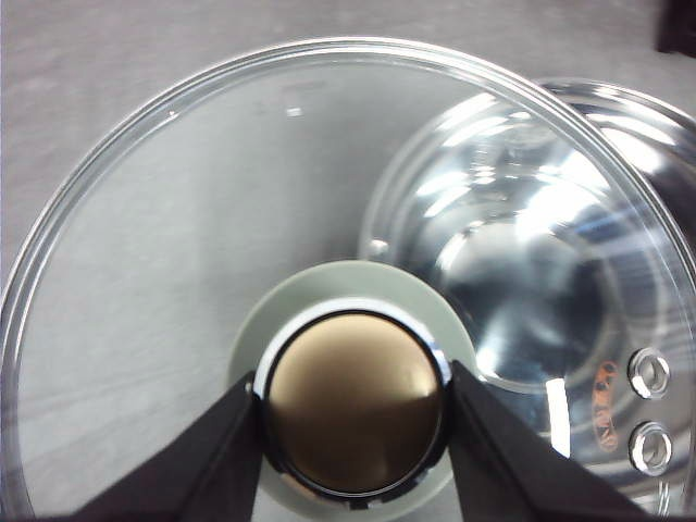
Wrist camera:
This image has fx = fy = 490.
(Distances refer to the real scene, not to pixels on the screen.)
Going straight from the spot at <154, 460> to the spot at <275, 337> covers 3.6 cm.
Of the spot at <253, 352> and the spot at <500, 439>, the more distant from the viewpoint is the spot at <253, 352>.
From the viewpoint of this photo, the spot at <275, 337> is 11.1 cm away.
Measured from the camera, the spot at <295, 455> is 10.6 cm away.
